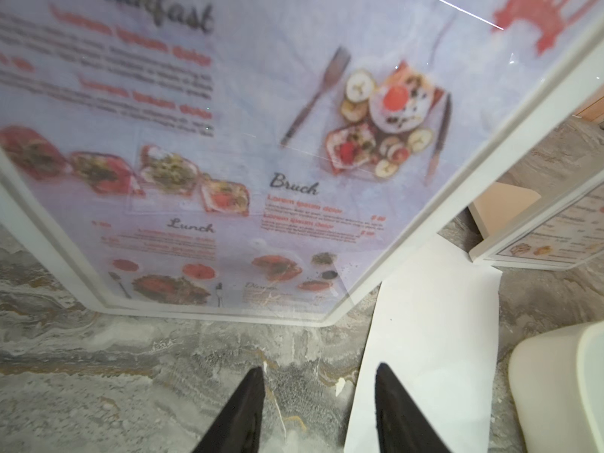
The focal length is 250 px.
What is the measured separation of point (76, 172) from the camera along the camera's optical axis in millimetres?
88

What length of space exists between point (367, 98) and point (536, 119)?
2.17 inches

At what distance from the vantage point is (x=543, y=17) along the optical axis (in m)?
0.06

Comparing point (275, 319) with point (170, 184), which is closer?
point (170, 184)

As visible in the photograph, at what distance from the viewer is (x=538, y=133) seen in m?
0.08

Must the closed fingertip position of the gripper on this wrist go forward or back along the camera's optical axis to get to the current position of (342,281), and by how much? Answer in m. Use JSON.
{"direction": "forward", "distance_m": 0.054}

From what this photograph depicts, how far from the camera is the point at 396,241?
0.12 metres

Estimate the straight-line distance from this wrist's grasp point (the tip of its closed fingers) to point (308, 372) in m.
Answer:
0.11

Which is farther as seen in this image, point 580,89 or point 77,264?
point 77,264

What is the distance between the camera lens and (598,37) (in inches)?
2.34

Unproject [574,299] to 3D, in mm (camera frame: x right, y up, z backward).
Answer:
(347, -87, -296)

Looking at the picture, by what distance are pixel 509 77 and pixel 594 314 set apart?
16.54 inches

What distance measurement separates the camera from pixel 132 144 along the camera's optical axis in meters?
0.08

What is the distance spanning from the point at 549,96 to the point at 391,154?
0.05 metres

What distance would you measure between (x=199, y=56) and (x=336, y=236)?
0.260ft

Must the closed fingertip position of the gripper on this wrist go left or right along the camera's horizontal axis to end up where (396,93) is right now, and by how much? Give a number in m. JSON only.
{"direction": "right", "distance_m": 0.020}

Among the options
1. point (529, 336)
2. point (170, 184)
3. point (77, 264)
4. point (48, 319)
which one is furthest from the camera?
point (529, 336)

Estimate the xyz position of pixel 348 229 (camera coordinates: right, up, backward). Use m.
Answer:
(0.021, -0.001, -0.113)

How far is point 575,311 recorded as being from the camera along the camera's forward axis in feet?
0.95

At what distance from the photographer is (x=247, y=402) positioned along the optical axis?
7.6 centimetres

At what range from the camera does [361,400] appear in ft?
0.64

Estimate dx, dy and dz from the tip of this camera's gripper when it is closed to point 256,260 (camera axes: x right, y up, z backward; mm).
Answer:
(-29, 36, -37)

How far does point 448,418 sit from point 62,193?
29.2 cm

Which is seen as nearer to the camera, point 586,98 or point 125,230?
point 586,98

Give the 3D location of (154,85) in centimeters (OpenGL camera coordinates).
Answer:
(-3.7, 3.4, -6.8)

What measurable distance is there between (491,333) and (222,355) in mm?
261

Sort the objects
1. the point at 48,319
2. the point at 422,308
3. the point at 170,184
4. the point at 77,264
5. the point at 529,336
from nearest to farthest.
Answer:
the point at 170,184
the point at 77,264
the point at 48,319
the point at 422,308
the point at 529,336
